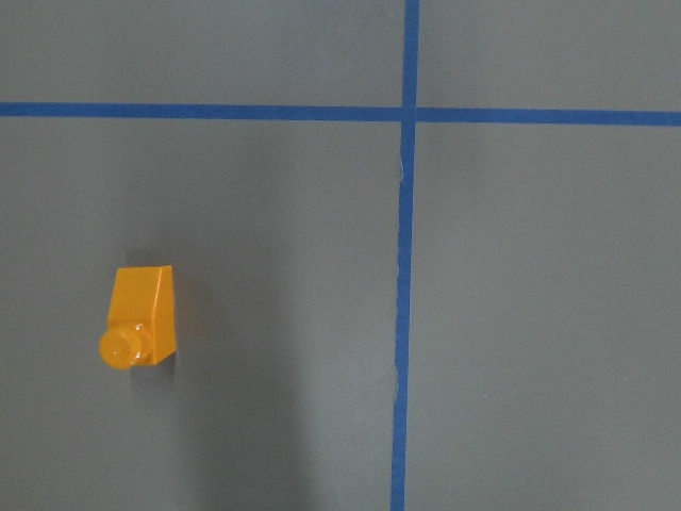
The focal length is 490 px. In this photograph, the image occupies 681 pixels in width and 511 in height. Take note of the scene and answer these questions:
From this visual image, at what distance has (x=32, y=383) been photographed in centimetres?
35.7

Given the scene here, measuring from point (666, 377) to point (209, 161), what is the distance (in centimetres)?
36.2

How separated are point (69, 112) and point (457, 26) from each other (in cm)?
27.7

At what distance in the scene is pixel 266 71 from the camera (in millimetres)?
343

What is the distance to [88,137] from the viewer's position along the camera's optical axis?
0.346m

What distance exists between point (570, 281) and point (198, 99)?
0.960 ft

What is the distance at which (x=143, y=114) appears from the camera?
13.58 inches

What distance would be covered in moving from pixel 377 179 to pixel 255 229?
0.093 meters

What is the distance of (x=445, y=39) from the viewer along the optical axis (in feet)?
1.117

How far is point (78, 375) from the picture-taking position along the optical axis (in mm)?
356

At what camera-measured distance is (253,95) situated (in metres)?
0.344

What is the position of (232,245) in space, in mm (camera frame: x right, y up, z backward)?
(-78, 6, -350)

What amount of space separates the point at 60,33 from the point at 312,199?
0.210 metres

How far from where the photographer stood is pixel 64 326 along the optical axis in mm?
354

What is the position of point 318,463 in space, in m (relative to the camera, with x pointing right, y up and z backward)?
(-0.017, -0.153, -0.359)

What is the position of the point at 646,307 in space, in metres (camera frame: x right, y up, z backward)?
(0.217, -0.038, -0.351)

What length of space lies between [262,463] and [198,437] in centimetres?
5.0

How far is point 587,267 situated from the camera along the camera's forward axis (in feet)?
1.146
